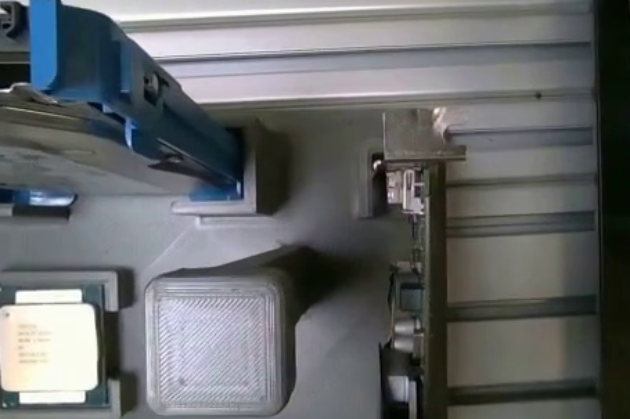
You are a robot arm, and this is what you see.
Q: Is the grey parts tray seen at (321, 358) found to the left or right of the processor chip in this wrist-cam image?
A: Right
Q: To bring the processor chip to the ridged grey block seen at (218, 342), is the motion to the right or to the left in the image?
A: Right
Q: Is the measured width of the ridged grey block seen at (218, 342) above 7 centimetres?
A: Nope
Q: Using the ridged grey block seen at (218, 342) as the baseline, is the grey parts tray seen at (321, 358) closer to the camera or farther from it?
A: Farther
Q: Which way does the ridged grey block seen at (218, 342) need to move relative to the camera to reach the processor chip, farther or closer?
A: Farther
